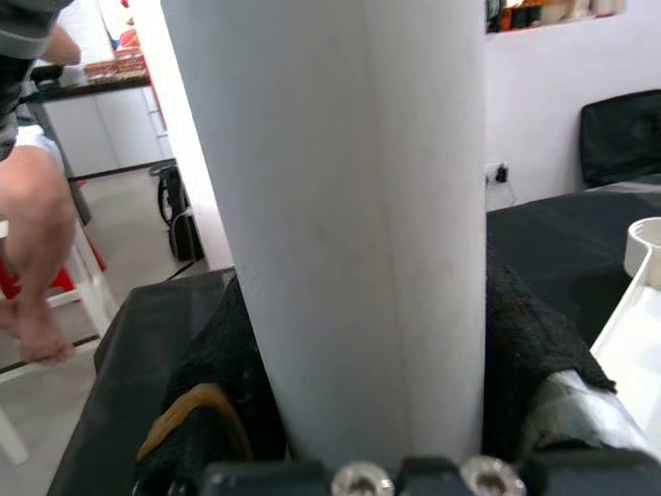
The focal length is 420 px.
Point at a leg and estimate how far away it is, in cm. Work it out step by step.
Location: (340, 208)
Endpoints: (225, 232), (484, 232)
Apparent size = 484 − 225 = 259 px
Real size ≈ 3.8 cm
Distance = focal length × real size / apparent size = 420 × 3.8 / 259 = 6.2 cm
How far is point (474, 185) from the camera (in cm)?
6.3
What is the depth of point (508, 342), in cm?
6.0
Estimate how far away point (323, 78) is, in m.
0.05
